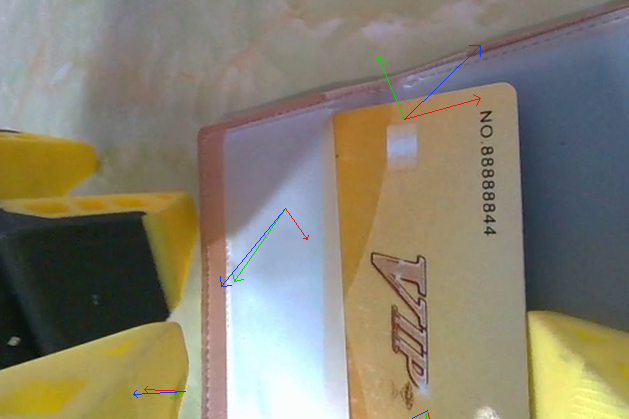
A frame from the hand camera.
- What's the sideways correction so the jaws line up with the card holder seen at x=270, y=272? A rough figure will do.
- left by 23 millimetres
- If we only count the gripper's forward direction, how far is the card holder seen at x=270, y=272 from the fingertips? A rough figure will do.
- 47 millimetres
